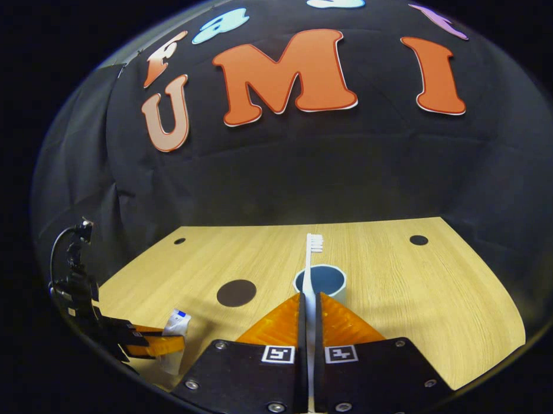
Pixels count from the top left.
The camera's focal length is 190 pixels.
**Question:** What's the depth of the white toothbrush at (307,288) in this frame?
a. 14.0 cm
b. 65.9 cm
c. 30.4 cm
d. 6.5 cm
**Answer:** a.

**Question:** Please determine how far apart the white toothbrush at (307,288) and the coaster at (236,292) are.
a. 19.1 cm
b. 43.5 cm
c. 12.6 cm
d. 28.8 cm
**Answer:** d.

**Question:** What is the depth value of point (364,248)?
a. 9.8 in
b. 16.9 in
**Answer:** b.

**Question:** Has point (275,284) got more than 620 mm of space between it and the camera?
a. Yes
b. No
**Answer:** b.

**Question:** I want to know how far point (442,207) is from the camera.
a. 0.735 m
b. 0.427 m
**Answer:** b.

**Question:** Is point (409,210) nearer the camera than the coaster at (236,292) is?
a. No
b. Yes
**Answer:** a.

